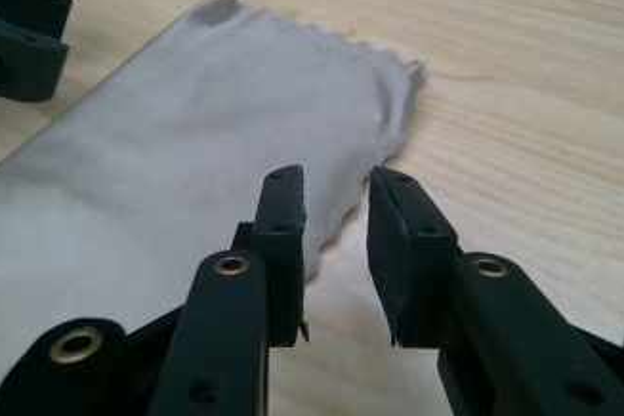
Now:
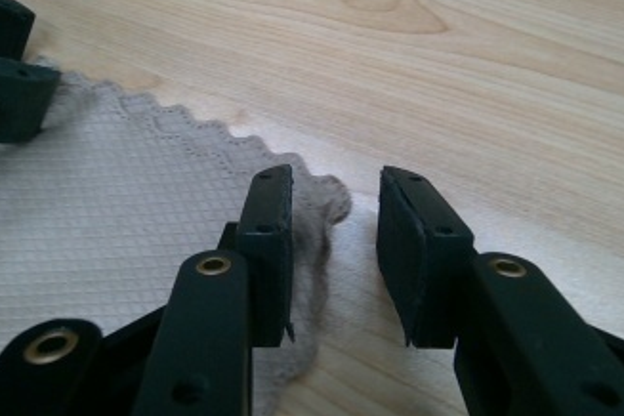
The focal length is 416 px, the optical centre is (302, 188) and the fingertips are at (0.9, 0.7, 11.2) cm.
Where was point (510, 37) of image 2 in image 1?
out of view
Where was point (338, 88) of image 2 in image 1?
[420, 19]
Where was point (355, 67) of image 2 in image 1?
[432, 8]
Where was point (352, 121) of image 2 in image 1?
[429, 36]
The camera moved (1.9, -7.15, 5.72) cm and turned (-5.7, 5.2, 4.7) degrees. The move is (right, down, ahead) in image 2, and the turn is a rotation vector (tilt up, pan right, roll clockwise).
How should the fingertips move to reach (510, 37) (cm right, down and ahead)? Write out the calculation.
Match in image 1: out of view, so can't triangulate
Estimated depth ≈ 14.2 cm
Right of the camera = (x - centre x) · depth / focal length = (510 - 302) · 14.2 / 416 = 7.1 cm
Down from the camera = (y - centre y) · depth / focal length = (37 - 188) · 14.2 / 416 = -5.2 cm
Offset = (right, down, depth) - fingertips = (7.1, -5.2, 14.2) - (0.9, 0.7, 11.2) = (6.2, -5.9, 3.0) cm
If I closed now, would that point be between the fingertips? no
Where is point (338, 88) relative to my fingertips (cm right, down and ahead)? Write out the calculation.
Match in image 1: (420, 19)
Lens distortion: small
Without the rotation = (420, 19) rotated by (5.7, -5.2, -4.7) degrees = (369, -35)
Disparity in y = -35 - 88 = -123 px
Pixels from centre = -35 - 188 = -223 px
Depth = (focal length · move down - pixels from centre · move ahead) / disparity = (416 · (-7.15) - (-223) · 5.72) / (-123) = (-2974.4 - (-1275.56)) / (-123) = -1698.84 / (-123) = 13.8 cm
Right of the camera = (x - centre x) · depth / focal length = (338 - 302) · 13.8 / 416 = 1.2 cm
Down from the camera = (y - centre y) · depth / focal length = (88 - 188) · 13.8 / 416 = -3.3 cm
Offset = (right, down, depth) - fingertips = (1.2, -3.3, 13.8) - (0.9, 0.7, 11.2) = (0.3, -4.0, 2.6) cm
If I closed now, would that point be between the fingertips? no
